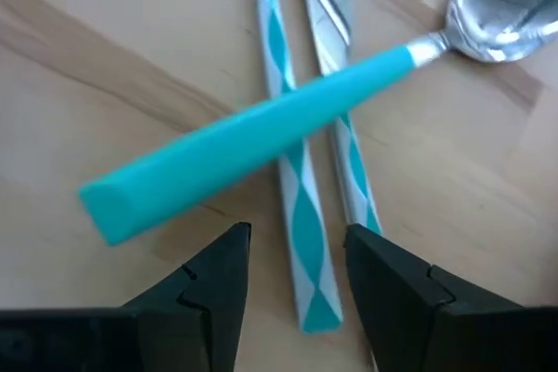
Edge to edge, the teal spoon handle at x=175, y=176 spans 1.6 centimeters.
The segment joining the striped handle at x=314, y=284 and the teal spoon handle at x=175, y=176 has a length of 6.2 centimeters.
